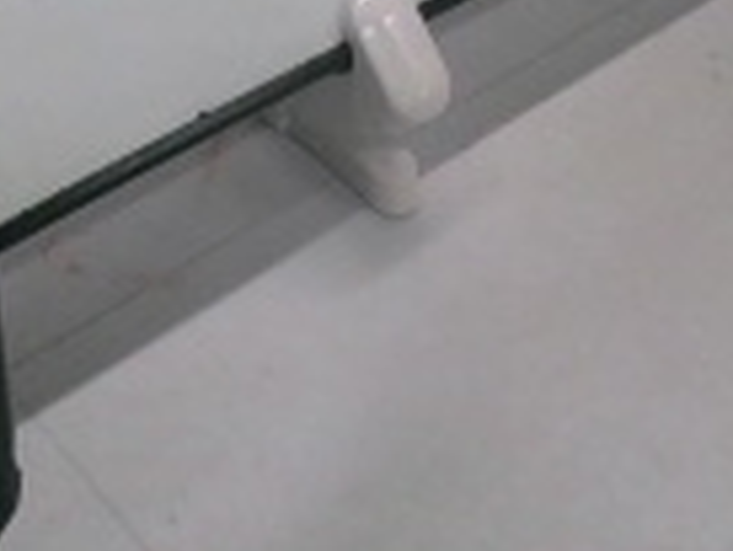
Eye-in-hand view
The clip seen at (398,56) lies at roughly seven inches from the camera.
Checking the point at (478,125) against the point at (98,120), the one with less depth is the point at (98,120).
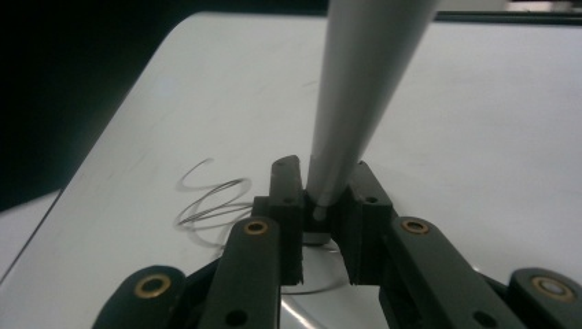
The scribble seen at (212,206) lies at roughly six inches from the camera.
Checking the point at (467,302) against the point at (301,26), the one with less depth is the point at (467,302).
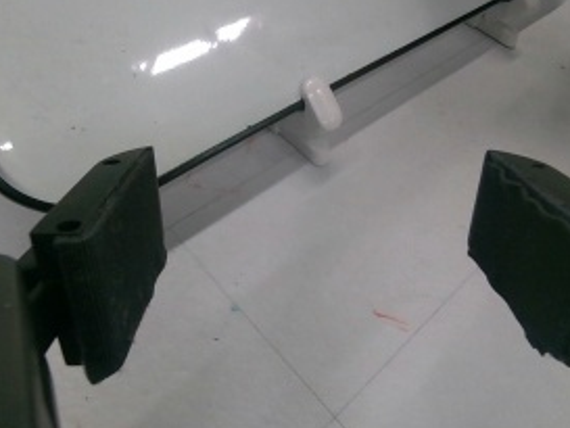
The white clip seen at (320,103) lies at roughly seven inches from the camera.
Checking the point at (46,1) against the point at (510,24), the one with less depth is the point at (46,1).
